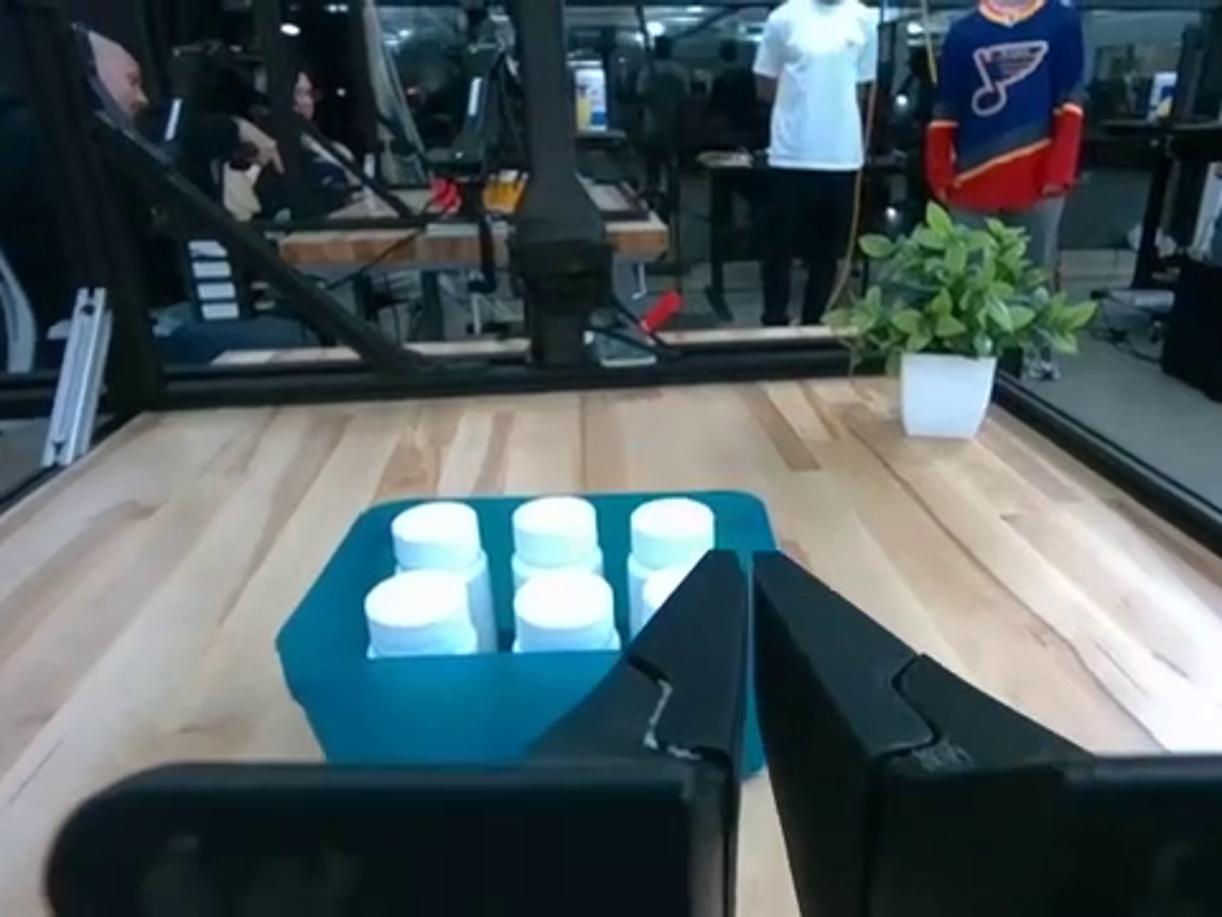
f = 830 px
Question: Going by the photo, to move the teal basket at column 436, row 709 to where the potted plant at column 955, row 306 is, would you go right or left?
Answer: Right.

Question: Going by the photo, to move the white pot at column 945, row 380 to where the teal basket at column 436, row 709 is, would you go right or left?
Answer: Left.

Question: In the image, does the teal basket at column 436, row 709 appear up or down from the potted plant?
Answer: Down.

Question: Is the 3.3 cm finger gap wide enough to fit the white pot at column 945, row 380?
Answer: Nope.

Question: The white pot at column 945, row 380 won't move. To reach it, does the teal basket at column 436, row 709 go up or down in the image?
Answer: Up.

